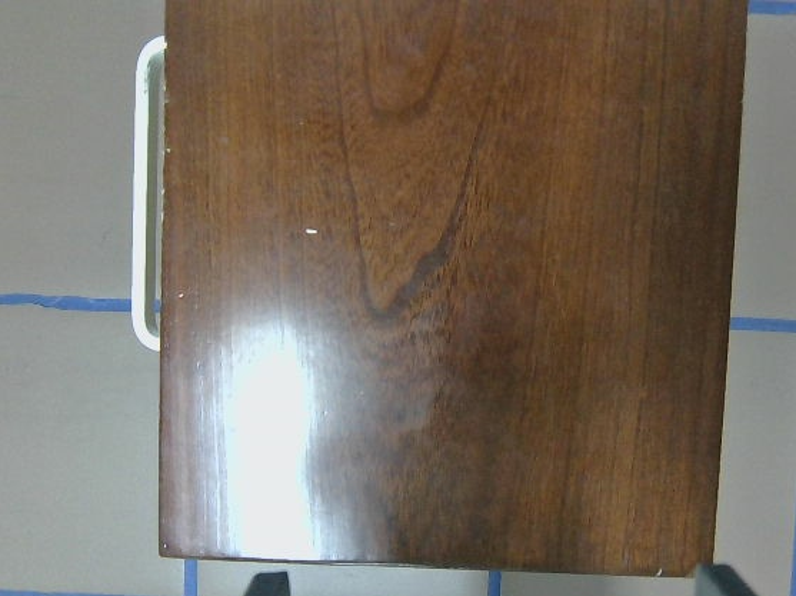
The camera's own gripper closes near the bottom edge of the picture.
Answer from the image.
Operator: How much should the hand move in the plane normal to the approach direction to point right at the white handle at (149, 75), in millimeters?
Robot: It's 173mm left and 183mm up.
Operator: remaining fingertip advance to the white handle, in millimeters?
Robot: 227mm from the fingertips.
